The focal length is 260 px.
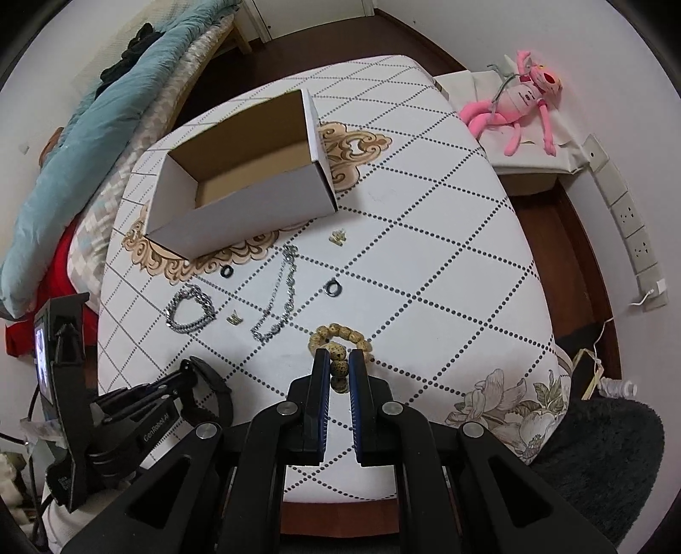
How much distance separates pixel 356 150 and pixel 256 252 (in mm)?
150

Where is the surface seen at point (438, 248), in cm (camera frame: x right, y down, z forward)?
(8.4, -3.5, 20.8)

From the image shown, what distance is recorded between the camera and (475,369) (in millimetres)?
177

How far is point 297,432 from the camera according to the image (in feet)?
0.23

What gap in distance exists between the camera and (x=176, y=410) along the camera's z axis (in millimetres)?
158

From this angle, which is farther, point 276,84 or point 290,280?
point 276,84

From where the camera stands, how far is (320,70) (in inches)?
12.64

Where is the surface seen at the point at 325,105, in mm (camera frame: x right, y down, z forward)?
(-17, -245, 288)

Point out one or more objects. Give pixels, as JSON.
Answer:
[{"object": "wooden bead bracelet", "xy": [341, 341]}]

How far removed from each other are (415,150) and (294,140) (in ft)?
0.46

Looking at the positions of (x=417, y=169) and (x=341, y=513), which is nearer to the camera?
(x=417, y=169)

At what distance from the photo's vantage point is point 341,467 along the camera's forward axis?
0.18m

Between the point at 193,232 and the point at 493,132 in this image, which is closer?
the point at 193,232

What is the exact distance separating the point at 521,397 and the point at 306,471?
18.8 cm

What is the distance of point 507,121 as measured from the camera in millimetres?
506

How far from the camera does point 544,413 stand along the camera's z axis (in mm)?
151

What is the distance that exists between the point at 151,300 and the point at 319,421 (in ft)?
0.97

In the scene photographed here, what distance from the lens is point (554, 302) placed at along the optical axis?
0.55 metres
